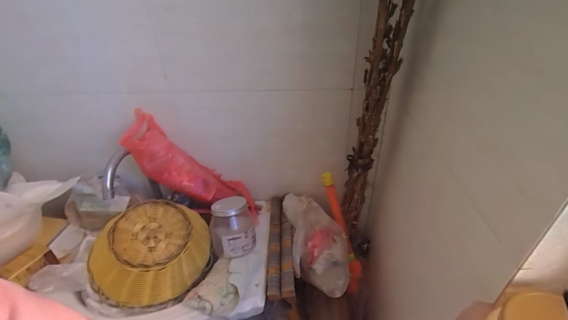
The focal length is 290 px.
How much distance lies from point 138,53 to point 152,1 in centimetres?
12.6

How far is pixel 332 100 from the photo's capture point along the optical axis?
71.9 centimetres

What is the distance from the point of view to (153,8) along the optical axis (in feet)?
1.997

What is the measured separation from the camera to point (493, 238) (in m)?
0.779

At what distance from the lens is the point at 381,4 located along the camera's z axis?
0.464 meters

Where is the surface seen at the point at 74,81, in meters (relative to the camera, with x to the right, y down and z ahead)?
(-0.520, -0.194, 0.719)

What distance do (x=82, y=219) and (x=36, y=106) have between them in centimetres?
32.2

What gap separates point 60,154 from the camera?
0.834 meters

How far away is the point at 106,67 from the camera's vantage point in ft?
2.279

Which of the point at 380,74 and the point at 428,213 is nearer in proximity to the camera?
the point at 380,74

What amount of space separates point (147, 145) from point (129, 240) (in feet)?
0.722

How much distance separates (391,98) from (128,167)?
29.39 inches

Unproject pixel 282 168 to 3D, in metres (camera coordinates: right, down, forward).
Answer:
(-0.005, 0.025, 0.857)

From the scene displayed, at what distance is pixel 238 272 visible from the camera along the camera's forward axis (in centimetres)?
65.3

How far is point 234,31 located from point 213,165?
0.391m

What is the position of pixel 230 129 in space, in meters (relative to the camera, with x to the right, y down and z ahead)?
(-0.146, -0.084, 0.786)

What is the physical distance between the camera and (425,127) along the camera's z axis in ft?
2.379

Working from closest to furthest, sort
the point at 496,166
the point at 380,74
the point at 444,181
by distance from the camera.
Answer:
the point at 380,74, the point at 496,166, the point at 444,181

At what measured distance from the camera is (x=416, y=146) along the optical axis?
76.4cm

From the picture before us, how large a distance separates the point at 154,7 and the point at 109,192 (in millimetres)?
420

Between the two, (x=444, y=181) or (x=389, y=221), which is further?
(x=389, y=221)

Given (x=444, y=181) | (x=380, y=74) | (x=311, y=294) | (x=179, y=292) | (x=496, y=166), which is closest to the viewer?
(x=380, y=74)

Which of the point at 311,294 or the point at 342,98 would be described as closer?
the point at 342,98
